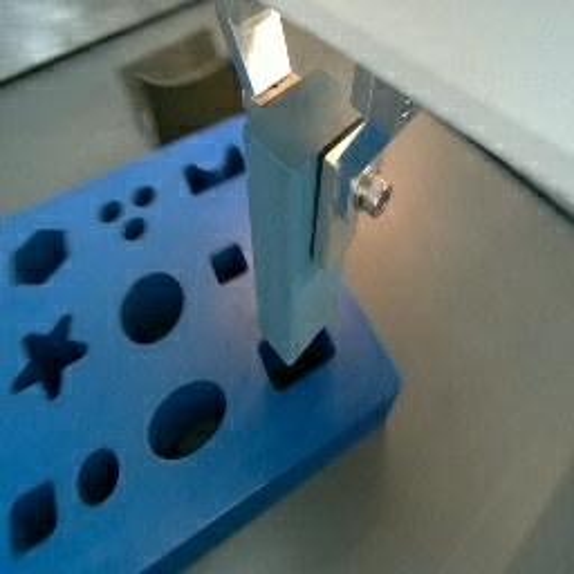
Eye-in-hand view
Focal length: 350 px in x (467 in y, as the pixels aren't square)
### How far from the camera would you say pixel (440, 384) is? Give it in cm.
25.8 cm

### Which one's nearer, pixel (308, 543) or pixel (326, 93)?
pixel (326, 93)

### i need the depth for pixel (375, 424)
Give it in cm.
23.3 cm

### How far would I have to move to get from pixel (86, 270) to pixel (191, 539) in a straight line? Give it in cm.
15.8 cm

### Camera-to-pixel (86, 270) range? Give it in cm.
24.7 cm

